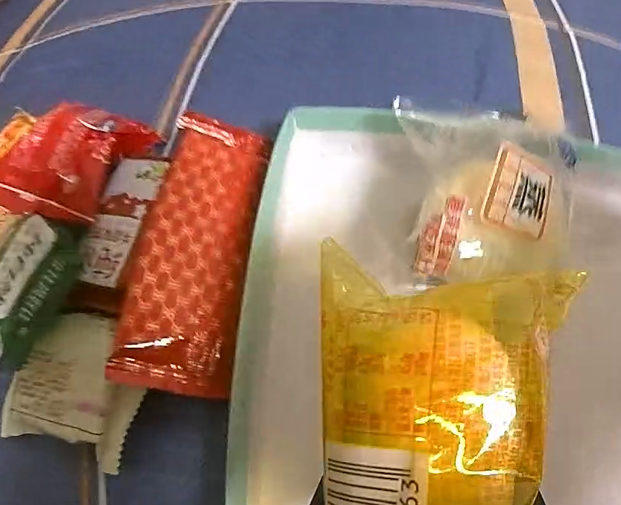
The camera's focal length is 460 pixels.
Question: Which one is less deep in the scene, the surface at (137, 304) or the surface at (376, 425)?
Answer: Looks like the surface at (376, 425).

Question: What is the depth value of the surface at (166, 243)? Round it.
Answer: Roughly 18 centimetres.

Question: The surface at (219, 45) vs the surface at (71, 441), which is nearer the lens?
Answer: The surface at (71, 441) is closer to the camera.

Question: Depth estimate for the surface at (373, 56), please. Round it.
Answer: About 26 centimetres from the camera.

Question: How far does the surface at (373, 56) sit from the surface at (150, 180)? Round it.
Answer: I get 15 centimetres.

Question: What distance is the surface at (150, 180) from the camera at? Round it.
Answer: It's 20 centimetres away.

